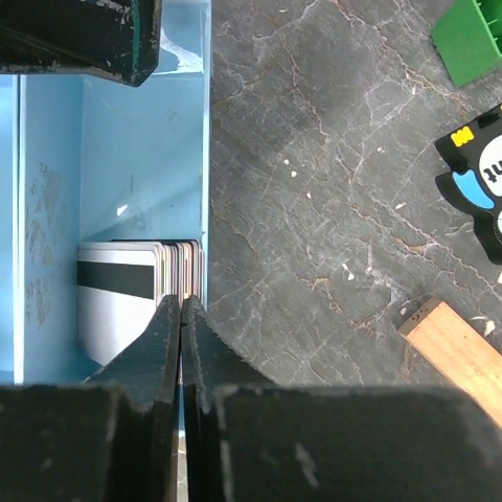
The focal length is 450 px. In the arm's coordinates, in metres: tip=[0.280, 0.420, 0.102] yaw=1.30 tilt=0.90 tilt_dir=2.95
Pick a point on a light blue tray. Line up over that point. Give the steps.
Light blue tray: at (14, 166)
Spot straight below the gripper: (200, 285)
Offset right in the image ~ -0.069 m
Offset up in the image ~ 0.051 m
Image right, in the arm's axes = (cos(yaw), sin(yaw)) = (cos(1.30), sin(1.30)) = (0.267, 0.964)
Image up, in the arm's axes = (-sin(yaw), cos(yaw)) = (-0.964, 0.267)
Move = offset right * image right + offset up * image up = -0.069 * (0.267, 0.964) + 0.051 * (-0.964, 0.267) = (-0.068, -0.053) m
Target = tip + move = (0.280, 0.420) + (-0.068, -0.053) = (0.212, 0.367) m
Length of the move = sqrt((-0.068)**2 + (-0.053)**2) = 0.086 m
Lined up already (within 0.02 m)? 0.086 >= 0.02, so no
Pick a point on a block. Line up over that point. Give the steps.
Block: at (457, 350)
Spot straight below the gripper: (200, 285)
Offset right in the image ~ 0.124 m
Offset up in the image ~ -0.030 m
Image right, in the arm's axes = (cos(yaw), sin(yaw)) = (cos(1.30), sin(1.30)) = (0.267, 0.964)
Image up, in the arm's axes = (-sin(yaw), cos(yaw)) = (-0.964, 0.267)
Move = offset right * image right + offset up * image up = 0.124 * (0.267, 0.964) + (-0.030) * (-0.964, 0.267) = (0.062, 0.112) m
Target = tip + move = (0.280, 0.420) + (0.062, 0.112) = (0.342, 0.532) m
Length of the move = sqrt(0.062**2 + 0.112**2) = 0.128 m
Lined up already (within 0.02 m)? 0.128 >= 0.02, so no
